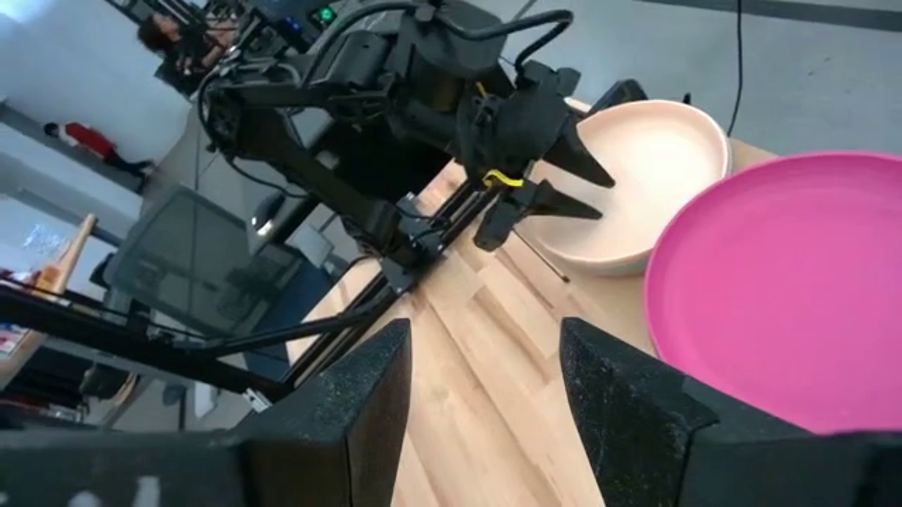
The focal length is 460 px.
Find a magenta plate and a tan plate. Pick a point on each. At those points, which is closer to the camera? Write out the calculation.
Magenta plate: pixel (775, 275), depth ~ 32.0 cm
Tan plate: pixel (656, 141), depth ~ 47.1 cm
Depths: 32.0 < 47.1
Closer: magenta plate
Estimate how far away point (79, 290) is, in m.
2.580
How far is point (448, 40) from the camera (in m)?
0.339
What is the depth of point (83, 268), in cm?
276.9
